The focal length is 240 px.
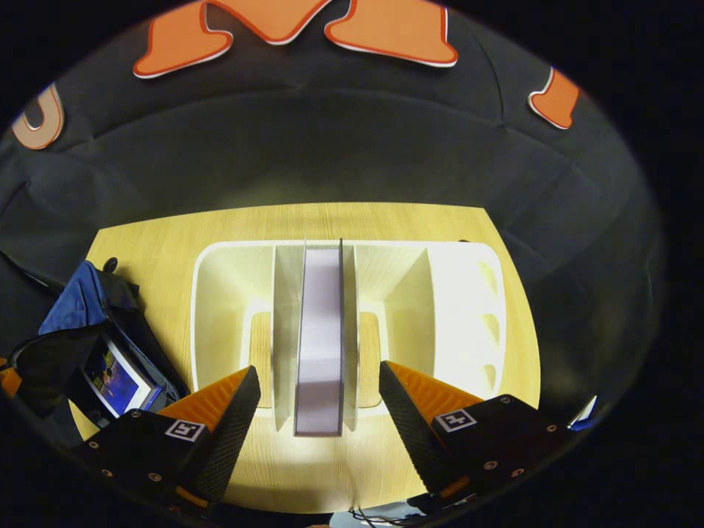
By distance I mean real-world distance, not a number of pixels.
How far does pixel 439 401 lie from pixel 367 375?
26.5cm

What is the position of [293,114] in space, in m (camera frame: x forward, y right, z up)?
(0.247, -0.065, 0.226)

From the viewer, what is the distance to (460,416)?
0.07 m

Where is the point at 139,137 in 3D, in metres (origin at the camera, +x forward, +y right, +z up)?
(0.191, -0.302, 0.227)

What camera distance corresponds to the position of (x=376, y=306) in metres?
0.38

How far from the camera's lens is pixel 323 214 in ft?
1.54

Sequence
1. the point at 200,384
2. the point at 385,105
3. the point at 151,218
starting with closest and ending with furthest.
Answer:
the point at 200,384
the point at 385,105
the point at 151,218

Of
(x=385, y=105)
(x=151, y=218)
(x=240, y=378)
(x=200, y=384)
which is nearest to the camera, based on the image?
(x=240, y=378)

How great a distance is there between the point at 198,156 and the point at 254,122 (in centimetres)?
12.0

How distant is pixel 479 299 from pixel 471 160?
1.010 ft

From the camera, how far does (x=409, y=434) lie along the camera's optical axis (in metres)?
0.08

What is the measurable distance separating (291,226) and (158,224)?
340 mm

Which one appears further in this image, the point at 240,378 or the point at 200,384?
the point at 200,384

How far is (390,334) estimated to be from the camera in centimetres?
34.4

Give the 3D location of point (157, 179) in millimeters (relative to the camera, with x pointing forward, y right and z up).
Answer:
(297, -348, 187)

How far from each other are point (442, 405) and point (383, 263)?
201 millimetres

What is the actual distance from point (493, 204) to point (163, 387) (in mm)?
832

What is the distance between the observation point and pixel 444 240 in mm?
483

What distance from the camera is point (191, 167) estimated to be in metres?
0.30

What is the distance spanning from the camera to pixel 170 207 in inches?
15.51

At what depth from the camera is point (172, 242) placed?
0.40 meters

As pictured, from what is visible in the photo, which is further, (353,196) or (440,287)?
(353,196)

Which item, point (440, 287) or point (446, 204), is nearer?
point (440, 287)
